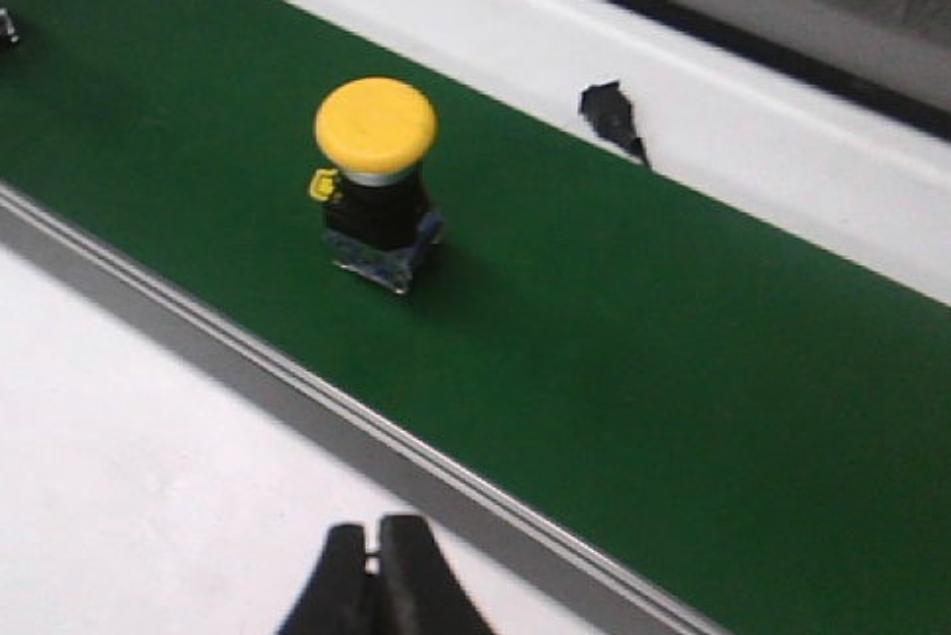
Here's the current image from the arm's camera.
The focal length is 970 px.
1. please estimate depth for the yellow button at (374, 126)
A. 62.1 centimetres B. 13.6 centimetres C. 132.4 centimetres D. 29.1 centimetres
D
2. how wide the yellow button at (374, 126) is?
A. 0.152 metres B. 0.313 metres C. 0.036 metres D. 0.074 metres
C
